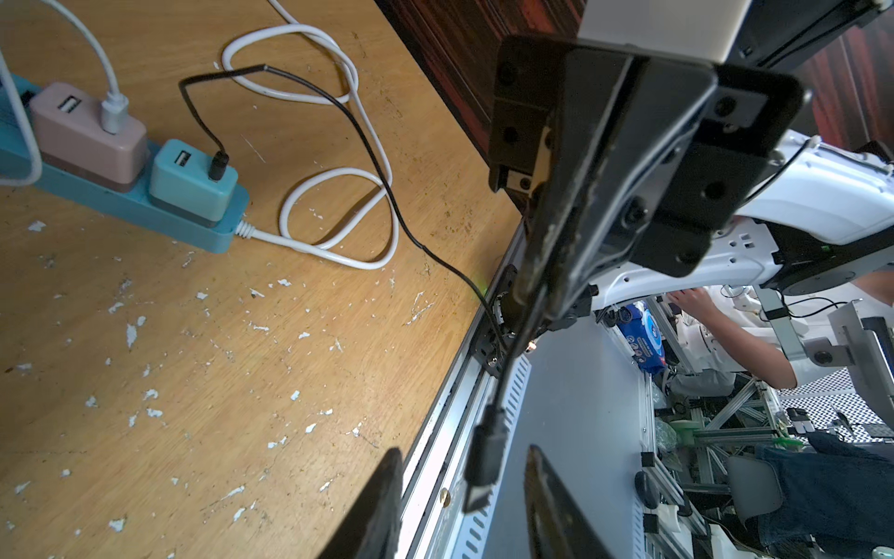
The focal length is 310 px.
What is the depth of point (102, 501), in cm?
18.1
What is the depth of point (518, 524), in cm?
38.8
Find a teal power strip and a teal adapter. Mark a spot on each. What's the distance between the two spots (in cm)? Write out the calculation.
Teal power strip: pixel (110, 202), depth ≈ 21.3 cm
Teal adapter: pixel (191, 181), depth ≈ 19.9 cm
Difference across the image ≈ 6.7 cm
Depth difference = 21.3 − 19.9 = 1.4 cm
Distance = √(difference across the image² + depth difference²) = √(6.7² + 1.4²) = 6.8 cm
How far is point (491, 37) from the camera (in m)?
0.564
